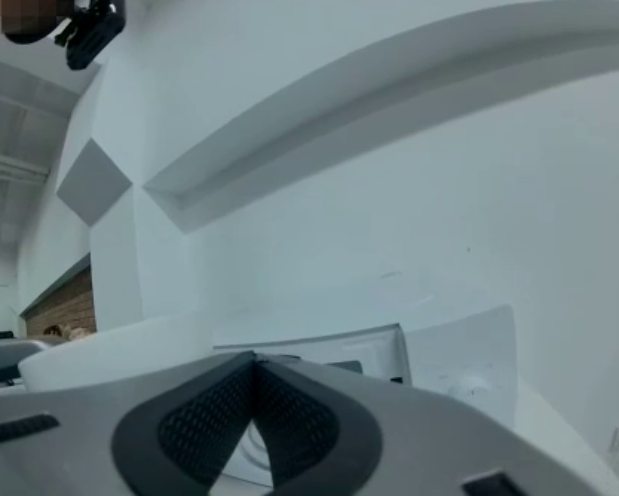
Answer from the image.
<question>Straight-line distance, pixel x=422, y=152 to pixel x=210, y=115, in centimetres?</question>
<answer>52.7 centimetres</answer>
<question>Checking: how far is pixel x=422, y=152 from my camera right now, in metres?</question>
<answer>0.486 metres</answer>
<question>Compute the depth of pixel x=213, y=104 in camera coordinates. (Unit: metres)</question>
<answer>0.489 metres</answer>
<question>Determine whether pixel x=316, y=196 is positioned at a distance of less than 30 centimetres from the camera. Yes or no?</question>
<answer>No</answer>
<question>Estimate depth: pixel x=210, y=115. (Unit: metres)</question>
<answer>0.488 metres</answer>
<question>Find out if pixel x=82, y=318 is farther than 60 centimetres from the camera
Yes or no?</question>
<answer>Yes</answer>
